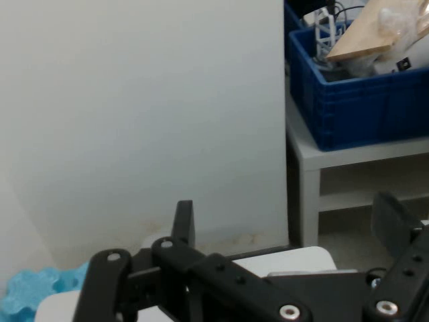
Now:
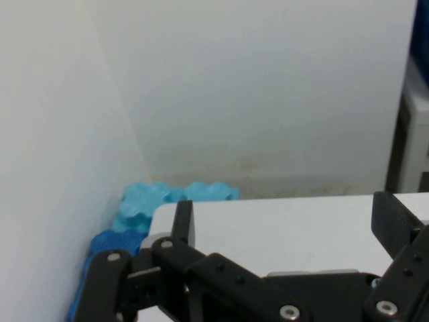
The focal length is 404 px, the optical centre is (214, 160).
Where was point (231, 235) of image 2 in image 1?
out of view
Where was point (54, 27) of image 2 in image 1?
out of view
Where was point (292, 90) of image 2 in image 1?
[185, 151]
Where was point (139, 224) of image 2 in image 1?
[26, 318]
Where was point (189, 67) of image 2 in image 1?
[75, 138]
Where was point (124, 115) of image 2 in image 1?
[8, 194]
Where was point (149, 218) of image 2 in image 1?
[34, 312]
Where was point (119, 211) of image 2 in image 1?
[2, 308]
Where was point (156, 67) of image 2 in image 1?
[39, 141]
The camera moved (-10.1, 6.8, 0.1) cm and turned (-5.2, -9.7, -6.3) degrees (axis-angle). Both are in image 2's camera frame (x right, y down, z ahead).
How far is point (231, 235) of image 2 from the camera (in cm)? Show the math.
In image 1: out of view, so can't triangulate
Estimated depth ~ 80.8 cm
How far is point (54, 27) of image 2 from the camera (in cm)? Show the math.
In image 1: out of view, so can't triangulate
Estimated depth ~ 84.4 cm
